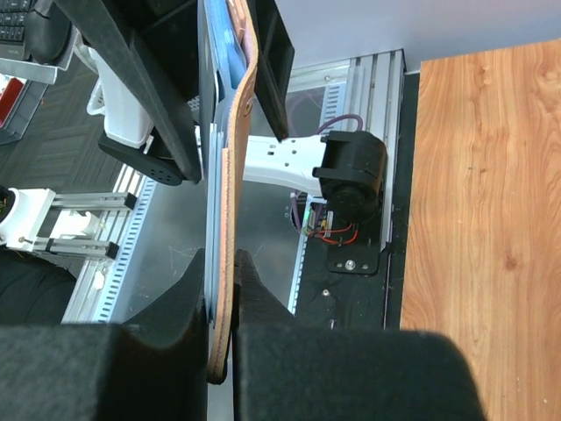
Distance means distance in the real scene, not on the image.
Point (16, 167) lies at a distance from point (43, 75) of about 298 centimeters.
Of the two, point (55, 208) and point (540, 85), the farther is point (55, 208).
Measured from the camera, the farther of point (34, 121) and point (419, 210) is point (34, 121).
Comparing how far point (465, 169) and point (43, 75) are from the camera, the nearer is point (43, 75).
The vector from point (34, 121) to point (419, 210) has a length of 346 centimeters.
Looking through the camera, point (16, 167) is about 279 centimeters away.
The actual distance between point (465, 169) and point (540, 85) is close to 16 centimeters.
